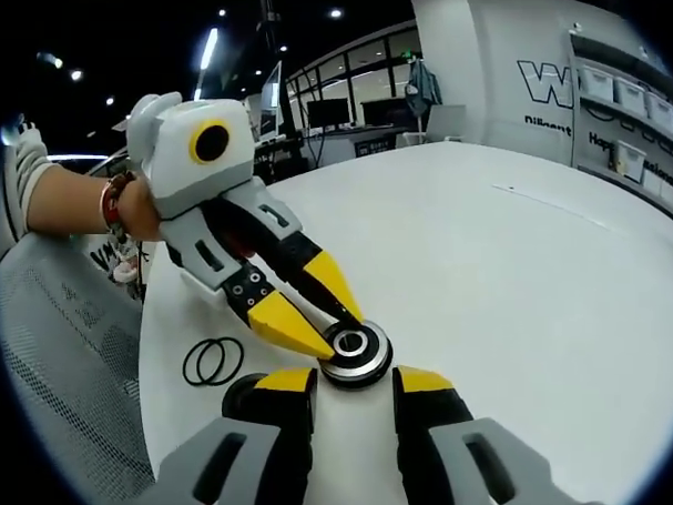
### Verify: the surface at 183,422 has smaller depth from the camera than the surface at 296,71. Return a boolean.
true

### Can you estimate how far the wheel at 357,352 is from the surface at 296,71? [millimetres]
roughly 5570 mm

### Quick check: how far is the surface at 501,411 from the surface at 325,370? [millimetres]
roughly 102 mm

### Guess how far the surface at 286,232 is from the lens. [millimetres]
roughly 147 mm

